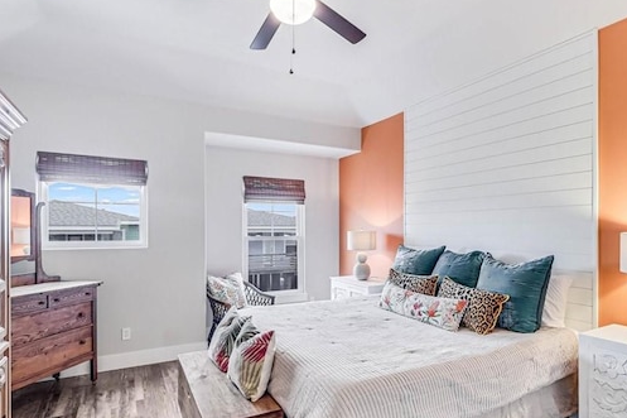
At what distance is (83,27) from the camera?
336 cm

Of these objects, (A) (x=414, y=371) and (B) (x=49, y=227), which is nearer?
(A) (x=414, y=371)

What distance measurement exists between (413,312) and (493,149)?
5.19 feet

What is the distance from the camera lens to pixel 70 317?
132 inches

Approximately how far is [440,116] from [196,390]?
320 cm

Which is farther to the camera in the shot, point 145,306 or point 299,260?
point 299,260

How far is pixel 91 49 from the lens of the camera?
3546 mm

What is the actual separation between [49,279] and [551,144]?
4.32m

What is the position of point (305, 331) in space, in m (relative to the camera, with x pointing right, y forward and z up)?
(-0.05, 2.57, -0.82)

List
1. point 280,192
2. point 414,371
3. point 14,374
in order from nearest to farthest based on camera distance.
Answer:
point 414,371, point 14,374, point 280,192

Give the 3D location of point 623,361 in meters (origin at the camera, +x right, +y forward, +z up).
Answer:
(1.71, 2.00, -0.84)

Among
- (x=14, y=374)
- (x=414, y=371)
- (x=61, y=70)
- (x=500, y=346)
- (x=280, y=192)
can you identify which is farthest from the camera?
(x=280, y=192)

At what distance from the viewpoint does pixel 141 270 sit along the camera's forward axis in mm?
3991

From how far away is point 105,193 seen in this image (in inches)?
159

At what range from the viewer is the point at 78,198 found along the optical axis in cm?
394

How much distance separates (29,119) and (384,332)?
11.6 ft

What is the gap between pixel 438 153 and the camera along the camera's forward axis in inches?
153

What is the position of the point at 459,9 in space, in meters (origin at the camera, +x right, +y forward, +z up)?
(1.10, 2.96, 1.49)

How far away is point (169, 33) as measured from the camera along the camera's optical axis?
3449 millimetres

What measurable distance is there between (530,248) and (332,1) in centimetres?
239

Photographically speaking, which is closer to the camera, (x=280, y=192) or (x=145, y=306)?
(x=145, y=306)

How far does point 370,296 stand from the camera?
3.73m

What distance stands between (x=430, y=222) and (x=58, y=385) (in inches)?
147
